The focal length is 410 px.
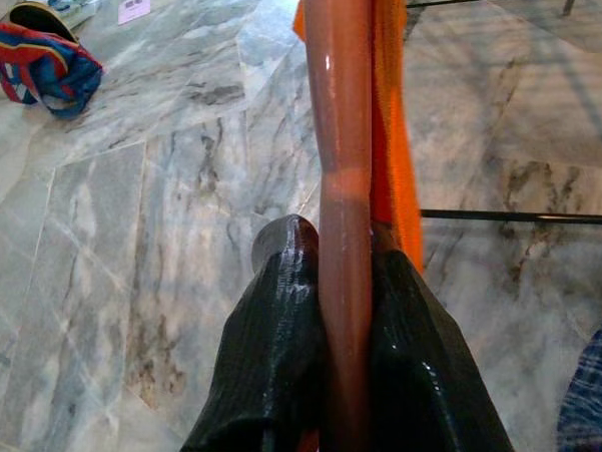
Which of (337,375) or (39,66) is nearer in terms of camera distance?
(337,375)

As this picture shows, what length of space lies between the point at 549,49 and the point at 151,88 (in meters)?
1.04

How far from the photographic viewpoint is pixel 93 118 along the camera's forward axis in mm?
1198

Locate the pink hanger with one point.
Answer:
(345, 190)

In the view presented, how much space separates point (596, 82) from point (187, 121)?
3.143 feet

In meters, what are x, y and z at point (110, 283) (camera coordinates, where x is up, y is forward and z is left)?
(-0.133, 0.936, 0.444)

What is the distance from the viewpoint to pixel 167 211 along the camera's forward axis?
0.98m

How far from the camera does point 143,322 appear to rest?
0.87 m

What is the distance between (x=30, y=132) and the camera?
1.25 metres

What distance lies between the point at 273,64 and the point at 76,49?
60.2 centimetres

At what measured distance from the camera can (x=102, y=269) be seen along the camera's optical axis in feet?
3.14

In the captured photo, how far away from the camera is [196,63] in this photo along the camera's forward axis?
1.19 m

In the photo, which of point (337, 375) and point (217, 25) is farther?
point (217, 25)

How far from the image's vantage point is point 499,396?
66.5cm

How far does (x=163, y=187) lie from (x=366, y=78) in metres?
1.01

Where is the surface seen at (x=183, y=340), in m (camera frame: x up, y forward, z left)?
(-0.236, 0.833, 0.243)

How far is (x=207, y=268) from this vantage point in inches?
35.06

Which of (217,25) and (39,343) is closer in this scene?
(39,343)
